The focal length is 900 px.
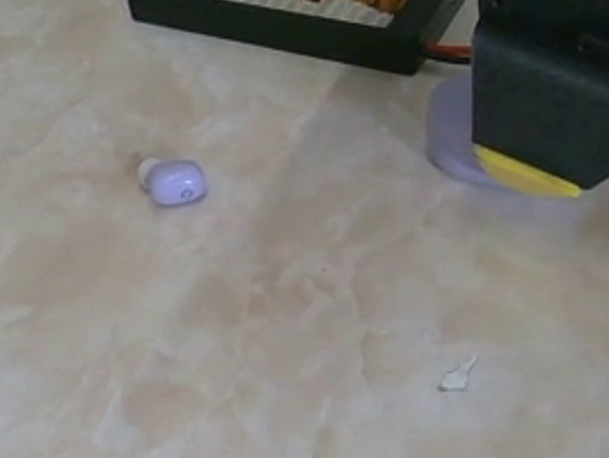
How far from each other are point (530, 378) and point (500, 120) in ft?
0.25

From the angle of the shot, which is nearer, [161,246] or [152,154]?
[161,246]

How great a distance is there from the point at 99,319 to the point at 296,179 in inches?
3.67

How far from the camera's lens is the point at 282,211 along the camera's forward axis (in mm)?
330

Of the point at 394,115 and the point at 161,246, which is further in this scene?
the point at 394,115

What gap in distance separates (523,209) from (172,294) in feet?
0.41

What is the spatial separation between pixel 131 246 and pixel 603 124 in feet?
0.52

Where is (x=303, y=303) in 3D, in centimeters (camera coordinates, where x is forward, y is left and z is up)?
(29.8, 0.1, -2.4)

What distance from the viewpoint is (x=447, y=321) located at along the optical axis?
290 mm

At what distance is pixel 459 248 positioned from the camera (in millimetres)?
313

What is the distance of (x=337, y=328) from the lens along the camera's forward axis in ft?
0.95

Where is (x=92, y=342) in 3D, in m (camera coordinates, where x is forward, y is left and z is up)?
(0.290, 0.070, -0.037)

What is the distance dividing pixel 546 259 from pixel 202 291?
0.11 meters

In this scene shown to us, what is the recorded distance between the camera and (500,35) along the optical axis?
25.8cm

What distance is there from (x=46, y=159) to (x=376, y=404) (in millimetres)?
175

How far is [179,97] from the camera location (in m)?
0.38

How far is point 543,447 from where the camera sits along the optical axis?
0.26 m

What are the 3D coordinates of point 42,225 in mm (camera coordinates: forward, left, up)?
(332, 99, 1)

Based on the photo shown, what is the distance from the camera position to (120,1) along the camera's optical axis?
17.58 inches

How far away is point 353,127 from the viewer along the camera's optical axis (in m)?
0.36
